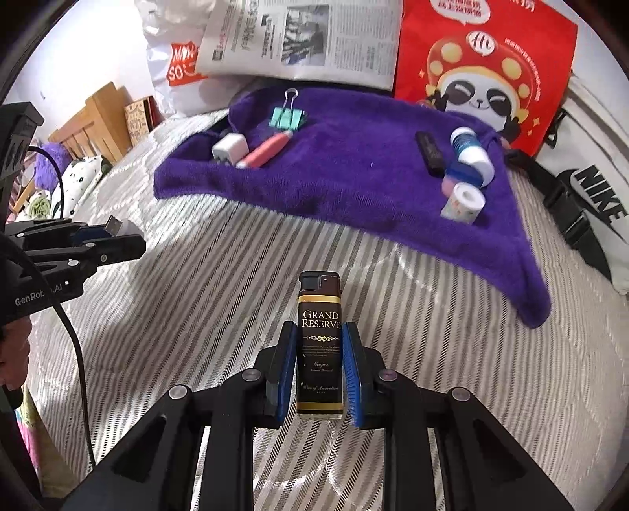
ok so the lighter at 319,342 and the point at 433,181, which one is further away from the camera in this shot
point at 433,181

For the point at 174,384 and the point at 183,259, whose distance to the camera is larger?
point at 183,259

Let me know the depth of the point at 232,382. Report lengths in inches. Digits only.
2.8

